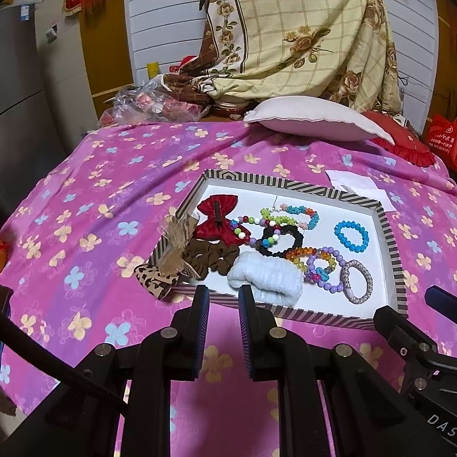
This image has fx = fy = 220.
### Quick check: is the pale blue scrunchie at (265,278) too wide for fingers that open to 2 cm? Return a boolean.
True

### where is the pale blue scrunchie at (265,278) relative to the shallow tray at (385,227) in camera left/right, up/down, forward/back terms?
Left 22.0 cm, down 5.9 cm, back 5.8 cm.

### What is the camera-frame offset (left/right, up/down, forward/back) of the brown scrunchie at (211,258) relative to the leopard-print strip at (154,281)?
Right 5.7 cm, up 2.0 cm, forward 5.2 cm.

